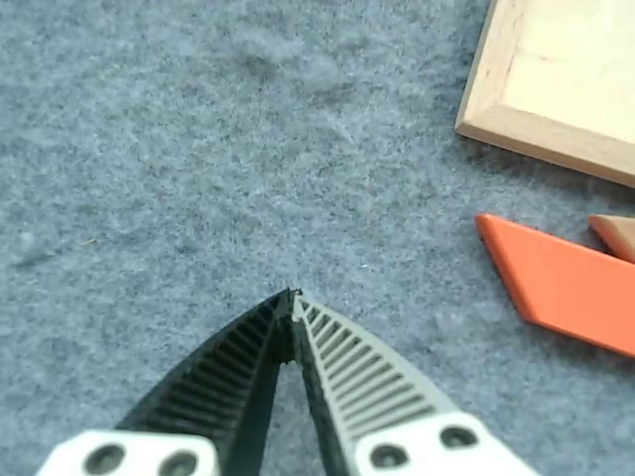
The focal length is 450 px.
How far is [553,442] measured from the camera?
5.22 inches

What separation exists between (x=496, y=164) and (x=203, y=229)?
3.61 inches

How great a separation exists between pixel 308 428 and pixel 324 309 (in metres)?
0.041

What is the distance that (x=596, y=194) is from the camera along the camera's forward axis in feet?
0.451

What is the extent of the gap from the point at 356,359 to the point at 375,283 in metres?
0.041

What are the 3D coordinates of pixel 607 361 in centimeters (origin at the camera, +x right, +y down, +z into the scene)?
(8.7, 3.7, 13.4)

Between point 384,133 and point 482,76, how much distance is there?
0.032 m

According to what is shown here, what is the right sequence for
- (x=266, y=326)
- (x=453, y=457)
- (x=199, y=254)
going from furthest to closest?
(x=199, y=254), (x=266, y=326), (x=453, y=457)

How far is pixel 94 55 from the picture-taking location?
139mm

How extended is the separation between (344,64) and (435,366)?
3.78 inches

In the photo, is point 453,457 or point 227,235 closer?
point 453,457

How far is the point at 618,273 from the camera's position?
0.413 ft

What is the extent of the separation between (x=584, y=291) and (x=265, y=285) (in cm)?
9.1

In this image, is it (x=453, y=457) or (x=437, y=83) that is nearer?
(x=453, y=457)

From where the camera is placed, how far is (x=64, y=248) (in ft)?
0.444

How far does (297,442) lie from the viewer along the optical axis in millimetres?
132

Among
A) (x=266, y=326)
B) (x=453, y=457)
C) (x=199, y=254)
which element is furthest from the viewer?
(x=199, y=254)

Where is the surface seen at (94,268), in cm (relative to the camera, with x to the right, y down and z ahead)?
(-6.7, 0.9, 13.5)

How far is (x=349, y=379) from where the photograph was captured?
91 mm

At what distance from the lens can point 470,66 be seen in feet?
0.461

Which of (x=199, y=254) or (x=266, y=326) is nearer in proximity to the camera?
(x=266, y=326)

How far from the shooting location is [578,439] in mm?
133

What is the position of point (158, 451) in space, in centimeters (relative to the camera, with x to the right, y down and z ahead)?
(-2.5, 3.4, 7.2)
